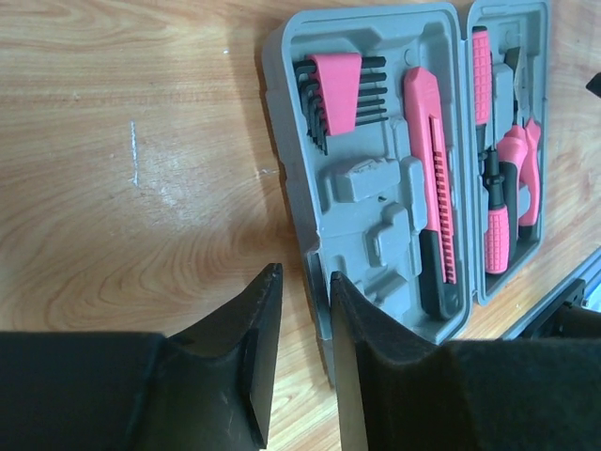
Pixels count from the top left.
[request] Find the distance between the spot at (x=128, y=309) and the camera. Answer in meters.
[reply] About 0.132 meters.
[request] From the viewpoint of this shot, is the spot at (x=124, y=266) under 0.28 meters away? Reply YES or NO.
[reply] YES.
